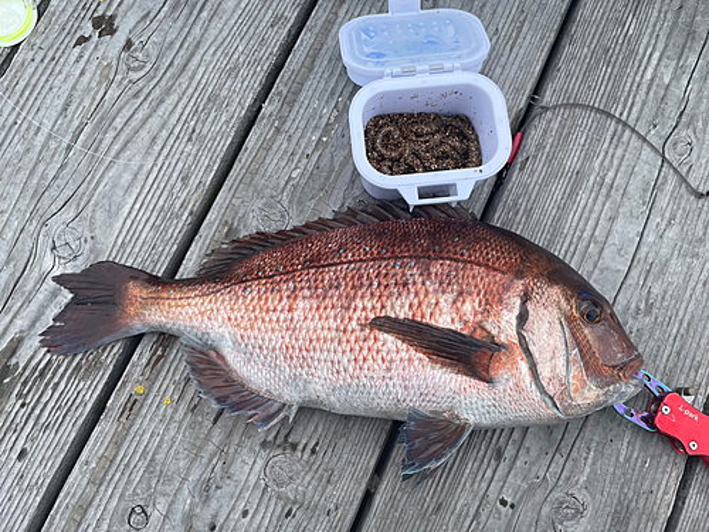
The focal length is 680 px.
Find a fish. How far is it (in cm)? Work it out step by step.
Pixel: (376, 327)
Endpoints: (65, 305), (640, 356)
Size in the image = √((640 − 65)² + (356 − 305)²) = 577 px
True size ≈ 41.0 cm
Depth = focal length × true size / size in the image = 680 × 41.0 / 577 = 48.3 cm
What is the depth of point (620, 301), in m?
0.557
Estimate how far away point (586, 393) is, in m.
0.471
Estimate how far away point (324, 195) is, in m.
0.565
